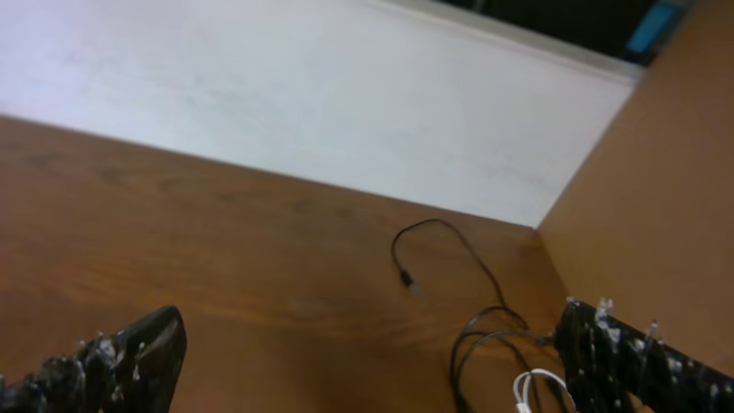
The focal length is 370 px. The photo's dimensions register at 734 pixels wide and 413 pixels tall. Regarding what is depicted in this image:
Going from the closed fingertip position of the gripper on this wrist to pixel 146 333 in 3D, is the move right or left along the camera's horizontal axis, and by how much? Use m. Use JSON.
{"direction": "left", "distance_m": 0.046}

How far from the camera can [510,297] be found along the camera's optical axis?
2.239 feet

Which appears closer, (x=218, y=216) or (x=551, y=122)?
(x=218, y=216)

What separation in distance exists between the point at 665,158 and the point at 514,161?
249 mm

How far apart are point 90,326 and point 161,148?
0.382 metres

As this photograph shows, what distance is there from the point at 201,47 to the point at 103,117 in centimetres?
24.2

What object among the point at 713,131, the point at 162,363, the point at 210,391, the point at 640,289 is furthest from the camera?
the point at 640,289

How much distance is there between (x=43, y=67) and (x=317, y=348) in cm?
64.7

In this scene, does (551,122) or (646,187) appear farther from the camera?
(551,122)

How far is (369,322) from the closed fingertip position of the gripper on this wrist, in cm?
48.7

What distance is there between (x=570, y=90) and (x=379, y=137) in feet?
1.176

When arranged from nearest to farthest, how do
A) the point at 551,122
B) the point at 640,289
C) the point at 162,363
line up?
the point at 162,363 → the point at 640,289 → the point at 551,122

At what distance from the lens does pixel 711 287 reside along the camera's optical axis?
0.487 meters

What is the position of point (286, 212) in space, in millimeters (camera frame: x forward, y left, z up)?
(691, 144, -15)

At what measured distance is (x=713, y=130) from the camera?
0.515m

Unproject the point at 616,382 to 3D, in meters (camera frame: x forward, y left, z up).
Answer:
(0.077, -0.053, -0.037)

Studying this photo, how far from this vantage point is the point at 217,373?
1.468 feet

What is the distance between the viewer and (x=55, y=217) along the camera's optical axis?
21.63 inches

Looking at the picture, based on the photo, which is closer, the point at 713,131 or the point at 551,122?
the point at 713,131

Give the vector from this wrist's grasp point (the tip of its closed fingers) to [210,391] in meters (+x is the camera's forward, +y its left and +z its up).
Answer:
(0.336, 0.178, -0.183)

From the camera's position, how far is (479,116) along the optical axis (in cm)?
70.0

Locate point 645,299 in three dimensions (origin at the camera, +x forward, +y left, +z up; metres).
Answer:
(0.575, -0.440, -0.148)

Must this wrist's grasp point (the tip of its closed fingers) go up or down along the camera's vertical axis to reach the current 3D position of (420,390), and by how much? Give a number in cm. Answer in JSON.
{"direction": "down", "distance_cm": 21.5}

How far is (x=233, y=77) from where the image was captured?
25.14 inches

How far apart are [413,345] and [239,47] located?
0.547 m

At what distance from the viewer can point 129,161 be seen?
2.236 feet

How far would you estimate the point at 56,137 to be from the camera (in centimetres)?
67.7
